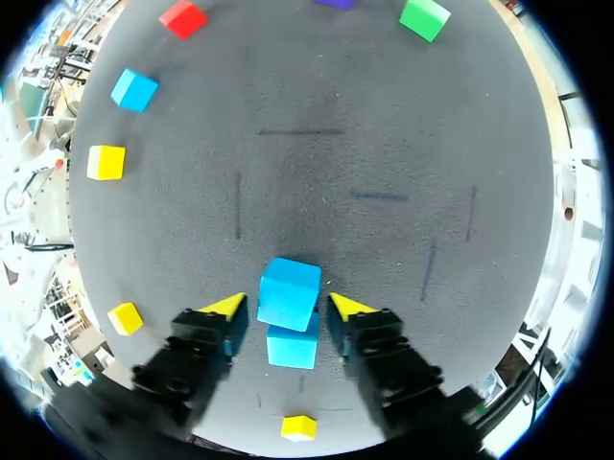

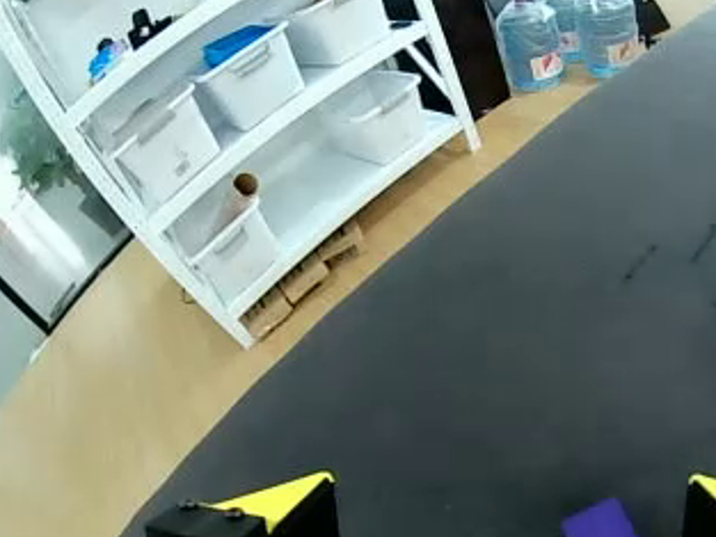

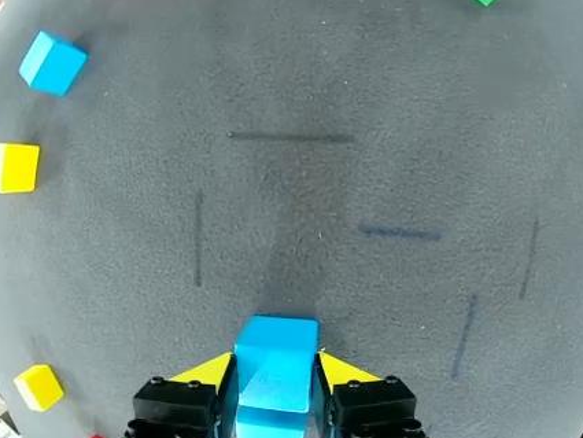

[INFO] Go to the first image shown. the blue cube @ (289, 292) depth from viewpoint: 98 mm
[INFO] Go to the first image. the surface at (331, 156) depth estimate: 112 mm
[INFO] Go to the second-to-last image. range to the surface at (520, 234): 374 mm
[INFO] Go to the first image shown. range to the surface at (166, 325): 161 mm
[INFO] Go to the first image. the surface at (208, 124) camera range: 119 mm
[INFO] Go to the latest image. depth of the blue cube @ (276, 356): 91 mm
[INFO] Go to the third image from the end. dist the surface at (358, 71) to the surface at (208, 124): 106 mm
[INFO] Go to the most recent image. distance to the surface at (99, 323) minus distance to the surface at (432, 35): 31 mm
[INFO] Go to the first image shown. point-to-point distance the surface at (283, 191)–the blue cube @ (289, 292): 58 mm
